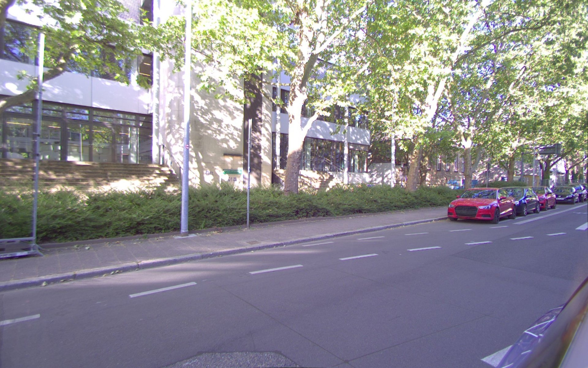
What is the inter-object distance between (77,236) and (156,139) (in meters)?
10.3

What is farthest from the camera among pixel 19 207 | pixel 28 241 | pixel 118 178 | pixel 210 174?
pixel 210 174

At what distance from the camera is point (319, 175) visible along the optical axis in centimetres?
2246

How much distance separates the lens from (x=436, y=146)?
4486cm

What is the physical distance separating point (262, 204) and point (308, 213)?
1.97 meters

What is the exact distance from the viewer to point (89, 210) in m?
7.29

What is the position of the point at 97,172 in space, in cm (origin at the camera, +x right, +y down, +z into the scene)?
(-857, -34, 1354)

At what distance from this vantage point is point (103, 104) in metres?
18.0

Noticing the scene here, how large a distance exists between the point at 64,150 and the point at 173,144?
633 cm

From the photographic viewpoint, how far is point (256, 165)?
1921cm

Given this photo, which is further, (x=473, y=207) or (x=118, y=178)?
(x=118, y=178)

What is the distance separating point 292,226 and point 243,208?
1641 mm

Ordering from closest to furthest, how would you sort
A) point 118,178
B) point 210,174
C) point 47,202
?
point 47,202, point 118,178, point 210,174

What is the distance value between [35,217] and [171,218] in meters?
2.84

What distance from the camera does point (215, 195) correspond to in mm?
9982

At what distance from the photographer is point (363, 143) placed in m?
34.2

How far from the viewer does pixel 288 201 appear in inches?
428

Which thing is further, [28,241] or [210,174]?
[210,174]

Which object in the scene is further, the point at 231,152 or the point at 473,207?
the point at 231,152

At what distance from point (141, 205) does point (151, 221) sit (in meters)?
0.98

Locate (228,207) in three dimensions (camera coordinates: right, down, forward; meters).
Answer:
(-1.90, 0.81, 9.39)

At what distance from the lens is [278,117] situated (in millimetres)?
21435

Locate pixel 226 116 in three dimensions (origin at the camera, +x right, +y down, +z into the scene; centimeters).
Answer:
(-374, -361, 1777)
